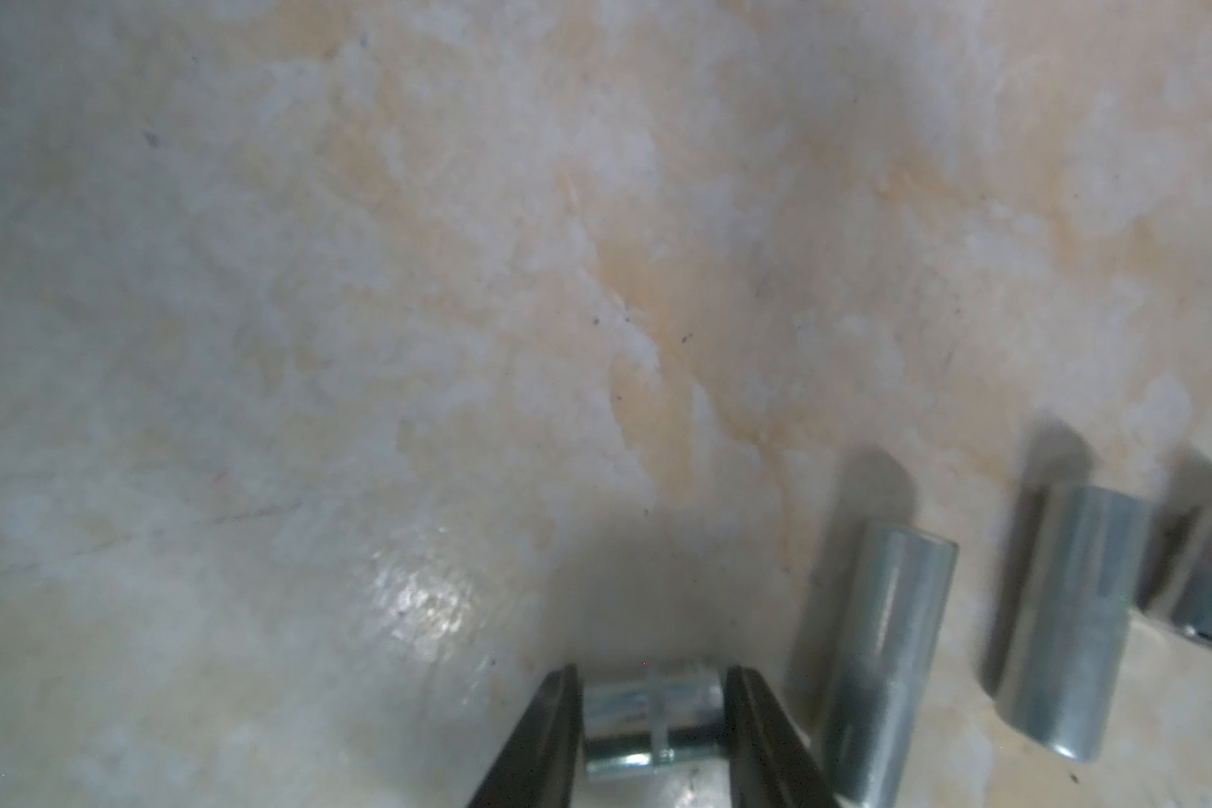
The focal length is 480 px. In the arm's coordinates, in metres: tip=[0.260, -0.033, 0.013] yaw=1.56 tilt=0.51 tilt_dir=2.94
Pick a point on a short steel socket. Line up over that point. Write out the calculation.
Short steel socket: at (650, 726)
Where the gripper would land: (666, 693)
Error right in the image: about -0.004 m
Error up in the image: about -0.001 m
Image right, in the arm's axes = (cos(yaw), sin(yaw)) = (cos(1.56), sin(1.56)) = (0.011, 1.000)
Image up, in the arm's axes = (-sin(yaw), cos(yaw)) = (-1.000, 0.011)
Move = error right * image right + error up * image up = -0.004 * (0.011, 1.000) + (-0.001) * (-1.000, 0.011) = (0.001, -0.004) m
Target = tip + move = (0.260, -0.033) + (0.001, -0.004) = (0.261, -0.037) m
Length of the move = sqrt(0.001^2 + (-0.004)^2) = 0.004 m
Already lined up (within 0.02 m)? 0.004 < 0.02, so yes
